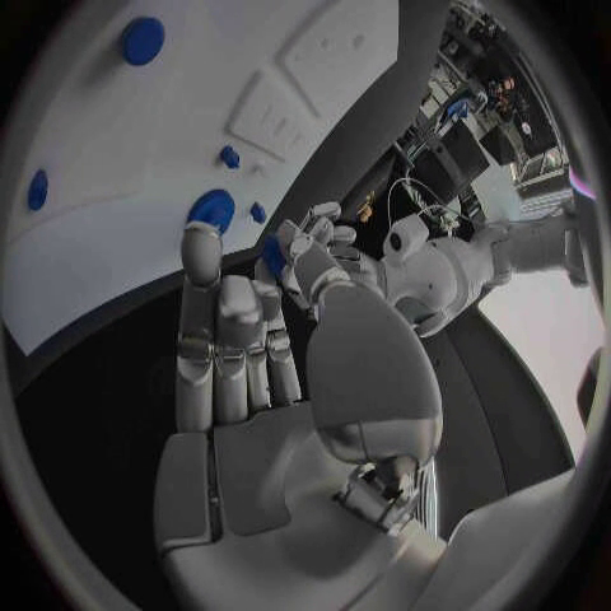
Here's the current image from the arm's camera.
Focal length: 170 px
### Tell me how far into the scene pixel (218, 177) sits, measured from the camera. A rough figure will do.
approx. 15 cm

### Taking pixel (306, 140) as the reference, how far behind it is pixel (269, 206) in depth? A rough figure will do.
approx. 8 cm

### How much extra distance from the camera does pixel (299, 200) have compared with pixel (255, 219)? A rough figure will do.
approx. 12 cm

